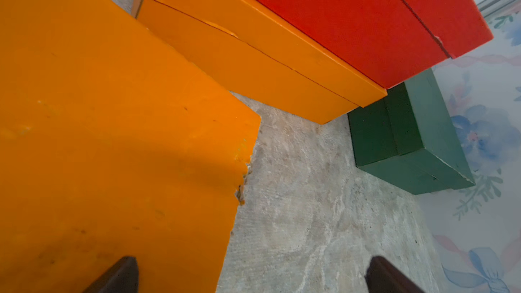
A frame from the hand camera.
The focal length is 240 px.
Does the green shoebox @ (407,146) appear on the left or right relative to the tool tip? right
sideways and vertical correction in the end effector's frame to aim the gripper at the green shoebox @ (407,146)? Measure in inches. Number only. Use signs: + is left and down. -9.9, 4.6
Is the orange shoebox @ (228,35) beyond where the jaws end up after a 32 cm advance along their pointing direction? Nope.
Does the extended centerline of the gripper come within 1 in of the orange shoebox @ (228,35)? Nope.
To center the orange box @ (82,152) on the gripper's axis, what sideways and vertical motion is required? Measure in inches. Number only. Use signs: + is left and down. 2.8, -1.3
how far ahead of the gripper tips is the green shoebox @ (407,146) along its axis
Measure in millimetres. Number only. 280
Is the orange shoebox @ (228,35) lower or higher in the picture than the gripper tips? Higher.
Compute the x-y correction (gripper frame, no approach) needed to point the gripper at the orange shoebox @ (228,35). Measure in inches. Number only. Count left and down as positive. 1.0, -2.2
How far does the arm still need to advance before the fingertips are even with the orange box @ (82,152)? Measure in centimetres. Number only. 2.4
